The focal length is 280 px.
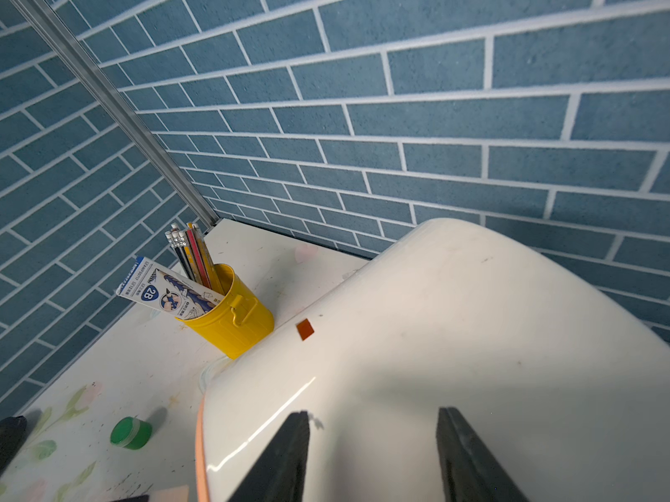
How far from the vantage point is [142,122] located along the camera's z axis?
2.153 feet

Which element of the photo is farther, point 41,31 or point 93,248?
point 93,248

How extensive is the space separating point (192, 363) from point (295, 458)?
0.49m

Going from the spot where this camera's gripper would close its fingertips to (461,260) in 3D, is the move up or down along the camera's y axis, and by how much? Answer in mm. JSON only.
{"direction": "up", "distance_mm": 49}

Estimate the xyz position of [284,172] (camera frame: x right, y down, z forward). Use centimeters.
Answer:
(-8.0, -12.1, 48.5)

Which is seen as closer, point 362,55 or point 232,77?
point 362,55

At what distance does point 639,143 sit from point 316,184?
0.37 metres

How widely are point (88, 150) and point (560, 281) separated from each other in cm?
79.6

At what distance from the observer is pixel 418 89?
261 mm

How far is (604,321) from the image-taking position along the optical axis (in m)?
0.10

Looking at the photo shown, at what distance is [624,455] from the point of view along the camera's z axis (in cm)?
8.2

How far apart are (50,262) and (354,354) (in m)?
0.74

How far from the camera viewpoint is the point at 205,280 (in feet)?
1.39

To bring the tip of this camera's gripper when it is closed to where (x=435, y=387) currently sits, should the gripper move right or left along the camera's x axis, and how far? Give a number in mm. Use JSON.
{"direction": "right", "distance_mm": 27}

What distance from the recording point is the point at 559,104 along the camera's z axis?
0.20 m

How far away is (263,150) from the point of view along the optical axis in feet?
1.56

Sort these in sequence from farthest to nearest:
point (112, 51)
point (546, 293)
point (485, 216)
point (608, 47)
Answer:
point (112, 51) > point (485, 216) > point (608, 47) > point (546, 293)

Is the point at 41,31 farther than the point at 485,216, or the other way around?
the point at 41,31

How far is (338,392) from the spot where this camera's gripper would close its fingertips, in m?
0.02

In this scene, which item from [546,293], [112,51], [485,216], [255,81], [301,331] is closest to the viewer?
[546,293]

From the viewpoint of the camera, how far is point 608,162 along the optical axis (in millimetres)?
209

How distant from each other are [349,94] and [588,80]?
0.687 feet

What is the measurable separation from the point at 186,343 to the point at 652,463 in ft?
1.94

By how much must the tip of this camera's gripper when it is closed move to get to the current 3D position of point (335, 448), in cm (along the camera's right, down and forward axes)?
(-1.1, 1.1, 0.5)

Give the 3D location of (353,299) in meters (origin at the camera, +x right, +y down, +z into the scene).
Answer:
(0.011, 0.024, 0.146)

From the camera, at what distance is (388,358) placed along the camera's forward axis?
0.373 feet

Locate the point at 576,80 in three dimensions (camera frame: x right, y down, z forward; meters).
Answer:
(0.176, -0.115, 0.189)
